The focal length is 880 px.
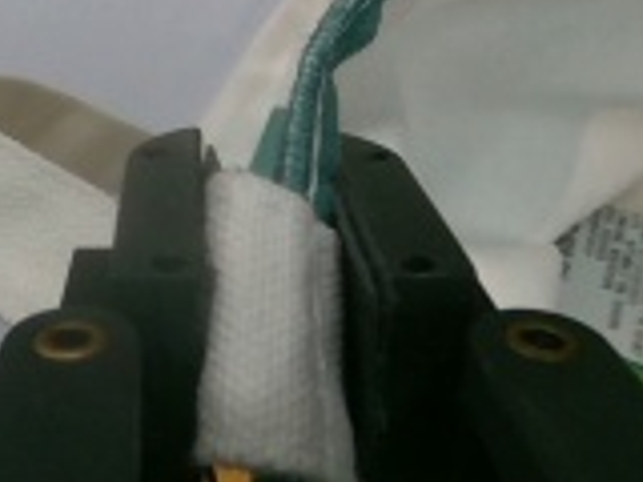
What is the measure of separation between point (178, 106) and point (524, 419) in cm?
21.0

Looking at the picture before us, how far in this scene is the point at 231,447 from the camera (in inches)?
3.31

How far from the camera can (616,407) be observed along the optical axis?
0.071 meters

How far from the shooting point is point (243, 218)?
3.80 inches

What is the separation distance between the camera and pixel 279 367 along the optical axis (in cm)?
8.8

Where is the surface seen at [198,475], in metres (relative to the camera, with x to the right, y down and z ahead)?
(-0.012, 0.022, 0.084)

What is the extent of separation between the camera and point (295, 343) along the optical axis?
0.090m

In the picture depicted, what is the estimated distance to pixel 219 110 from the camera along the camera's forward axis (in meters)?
0.258

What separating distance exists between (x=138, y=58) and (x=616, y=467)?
0.225 meters

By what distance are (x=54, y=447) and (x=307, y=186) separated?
55 millimetres

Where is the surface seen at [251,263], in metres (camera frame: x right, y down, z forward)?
(-0.008, 0.002, 0.093)

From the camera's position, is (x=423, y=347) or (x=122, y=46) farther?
(x=122, y=46)

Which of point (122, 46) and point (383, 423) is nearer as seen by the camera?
point (383, 423)

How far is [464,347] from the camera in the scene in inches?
3.18

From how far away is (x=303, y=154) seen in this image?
0.112m

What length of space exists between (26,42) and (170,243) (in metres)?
0.198
